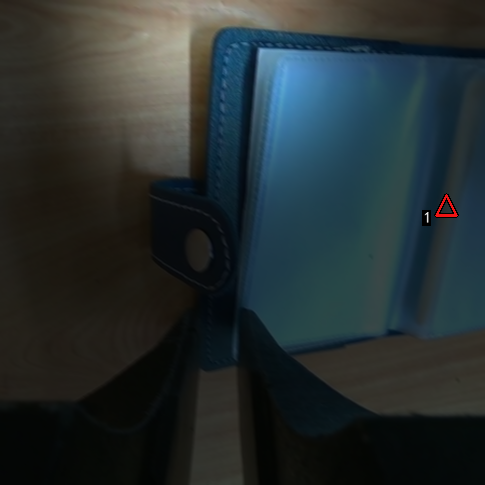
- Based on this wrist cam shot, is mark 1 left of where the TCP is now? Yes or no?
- no
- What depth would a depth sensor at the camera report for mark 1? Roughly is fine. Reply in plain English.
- The camera sees mark 1 at a depth of 6 inches.
